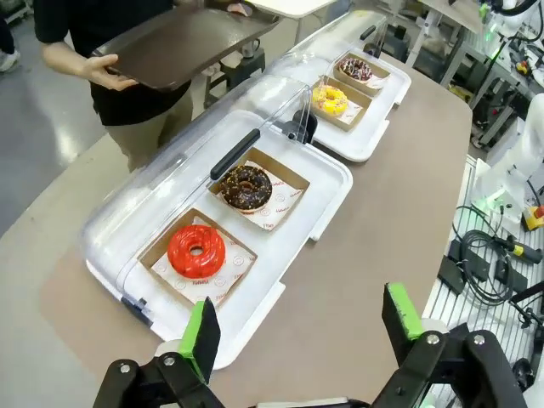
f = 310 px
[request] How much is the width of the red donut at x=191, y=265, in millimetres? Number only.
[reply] 92
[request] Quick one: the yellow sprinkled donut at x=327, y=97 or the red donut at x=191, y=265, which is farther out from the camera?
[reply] yellow sprinkled donut
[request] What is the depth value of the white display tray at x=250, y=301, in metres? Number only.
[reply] 0.467
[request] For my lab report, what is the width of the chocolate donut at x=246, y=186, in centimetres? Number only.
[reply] 8.9
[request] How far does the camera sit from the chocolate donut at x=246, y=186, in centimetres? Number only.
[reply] 55.3
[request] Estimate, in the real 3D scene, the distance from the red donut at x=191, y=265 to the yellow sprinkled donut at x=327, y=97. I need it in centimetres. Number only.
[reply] 50.9
